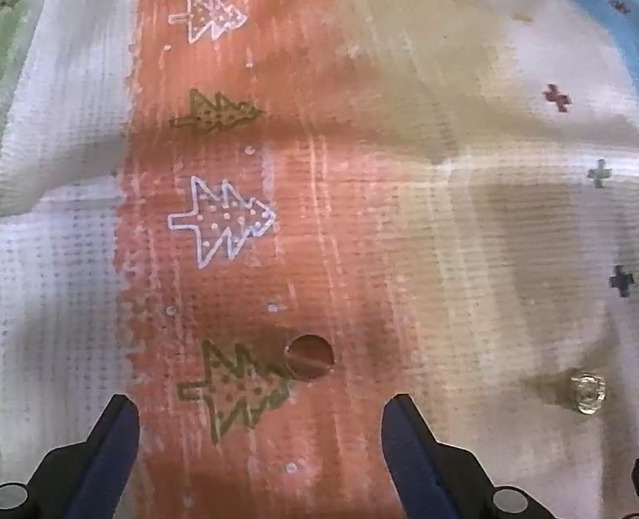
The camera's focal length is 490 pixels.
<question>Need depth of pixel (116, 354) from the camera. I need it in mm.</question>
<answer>167</answer>
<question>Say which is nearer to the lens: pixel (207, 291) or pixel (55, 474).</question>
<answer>pixel (55, 474)</answer>
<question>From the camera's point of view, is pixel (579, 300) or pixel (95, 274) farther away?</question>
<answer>pixel (579, 300)</answer>
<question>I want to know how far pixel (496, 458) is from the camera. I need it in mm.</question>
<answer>176</answer>
